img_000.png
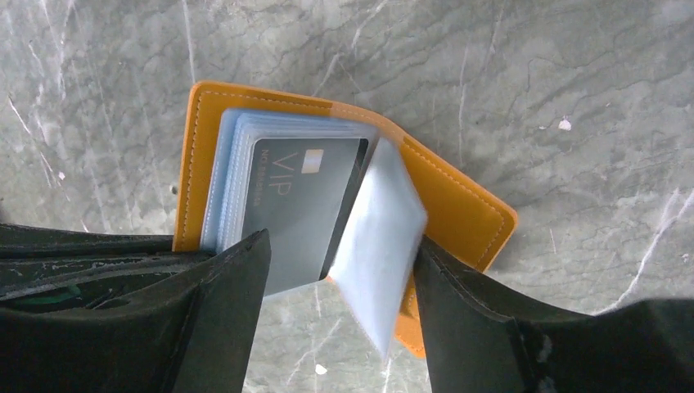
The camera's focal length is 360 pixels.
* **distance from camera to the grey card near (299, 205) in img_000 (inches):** 6.1
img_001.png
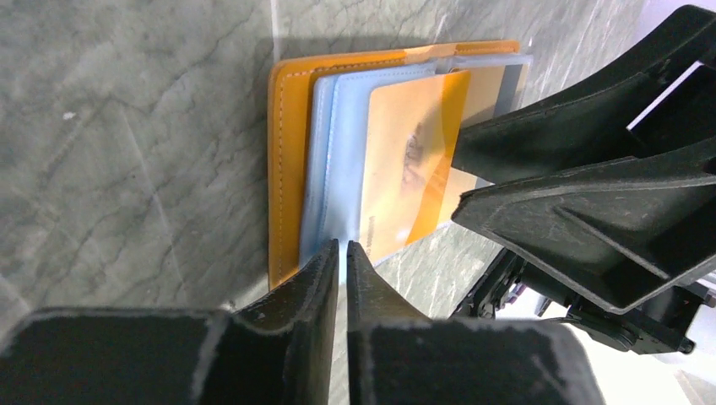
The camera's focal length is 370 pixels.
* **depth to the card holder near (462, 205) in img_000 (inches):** 5.8
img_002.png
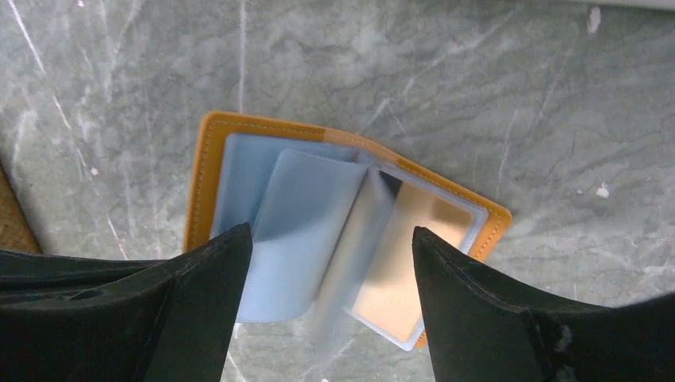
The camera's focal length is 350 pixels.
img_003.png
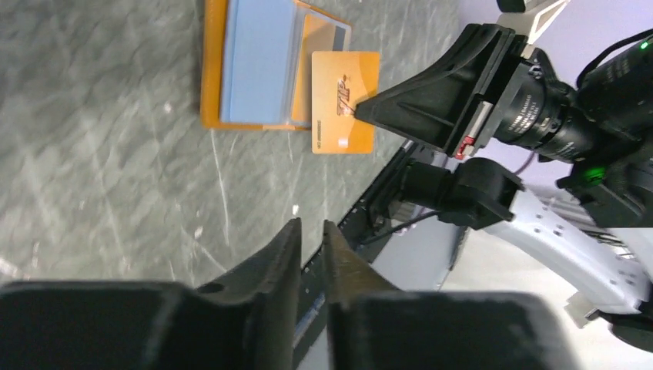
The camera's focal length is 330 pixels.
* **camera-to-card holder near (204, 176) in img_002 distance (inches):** 5.1
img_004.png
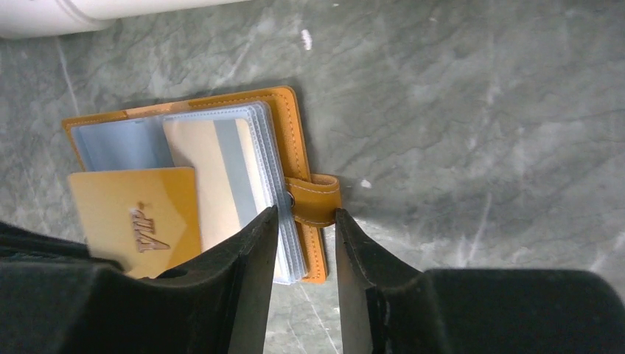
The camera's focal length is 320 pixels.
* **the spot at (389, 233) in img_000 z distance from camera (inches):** 5.7
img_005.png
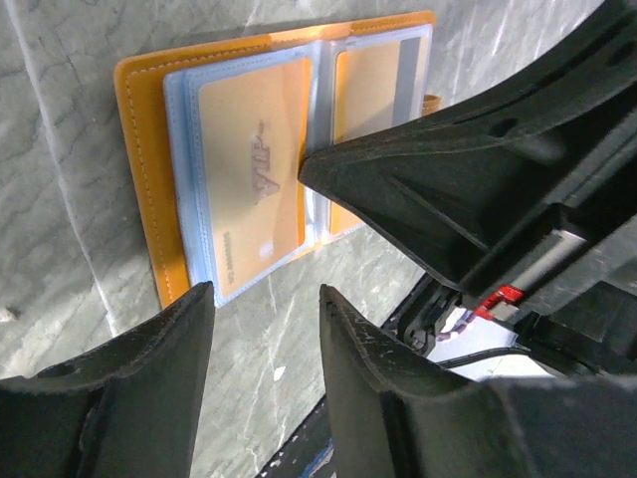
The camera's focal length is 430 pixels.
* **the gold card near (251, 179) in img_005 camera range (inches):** 6.5
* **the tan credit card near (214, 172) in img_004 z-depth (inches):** 6.2
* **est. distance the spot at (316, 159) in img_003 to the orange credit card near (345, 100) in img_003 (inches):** 3.1
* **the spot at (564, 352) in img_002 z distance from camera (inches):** 2.0
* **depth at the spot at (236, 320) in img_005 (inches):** 8.1
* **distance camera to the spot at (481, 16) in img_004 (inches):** 4.4
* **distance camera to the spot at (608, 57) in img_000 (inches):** 5.0
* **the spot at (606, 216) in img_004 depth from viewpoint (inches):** 4.7
